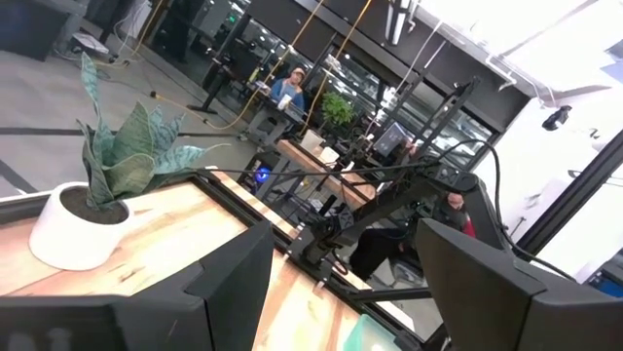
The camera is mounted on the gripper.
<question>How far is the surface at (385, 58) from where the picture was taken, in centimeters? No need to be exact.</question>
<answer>Approximately 428 centimeters.</answer>
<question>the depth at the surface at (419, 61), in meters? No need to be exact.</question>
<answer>Approximately 4.34 meters.</answer>
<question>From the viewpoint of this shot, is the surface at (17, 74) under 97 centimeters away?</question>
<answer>No</answer>
